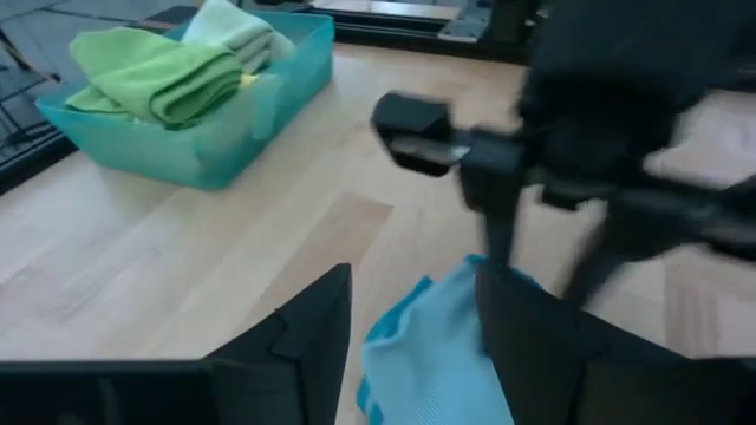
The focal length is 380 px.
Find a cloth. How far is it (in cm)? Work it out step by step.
Position in the image: (167, 80)
Endpoints: (81, 65), (235, 91)
Apparent size = sqrt((235 - 81)^2 + (91 - 65)^2) = 156 px
Physical size ≈ 13.7 cm
Distance from the camera = focal length * physical size / apparent size = 380 * 13.7 / 156 = 33.4 cm
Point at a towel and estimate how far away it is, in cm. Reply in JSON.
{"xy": [221, 25], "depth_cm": 41.1}
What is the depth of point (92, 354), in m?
0.234
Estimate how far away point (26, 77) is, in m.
2.473
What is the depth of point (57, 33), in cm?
311.5
